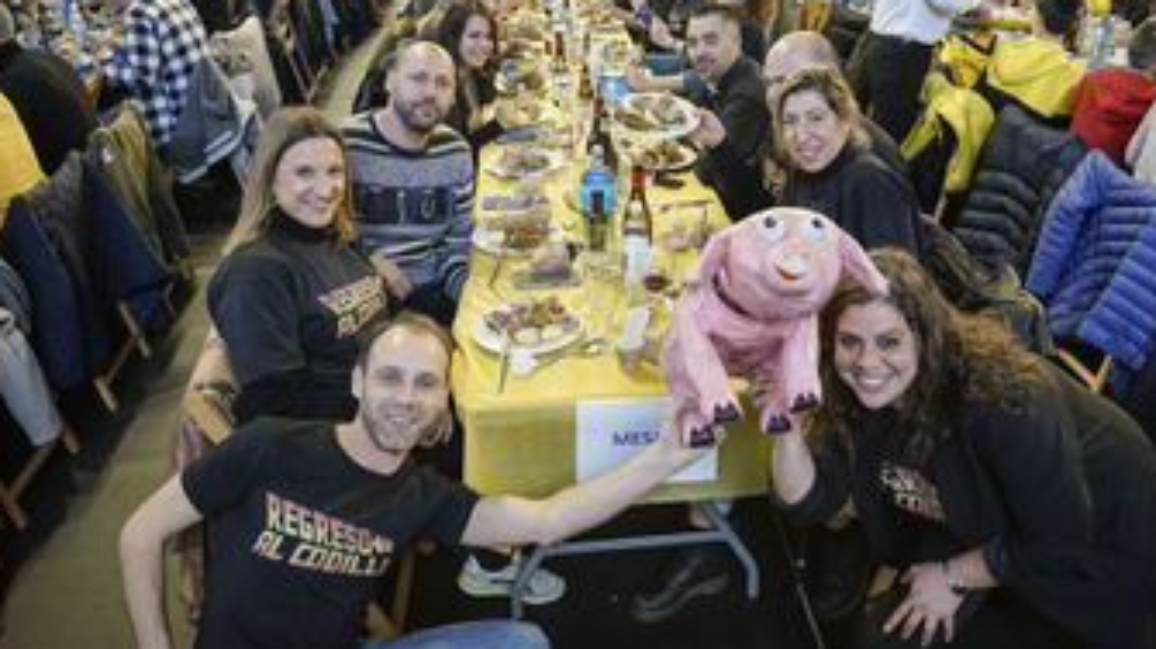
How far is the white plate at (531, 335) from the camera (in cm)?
217.0
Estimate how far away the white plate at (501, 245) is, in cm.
268.6
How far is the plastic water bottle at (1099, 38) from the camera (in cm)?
461.7
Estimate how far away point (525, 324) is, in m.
2.225
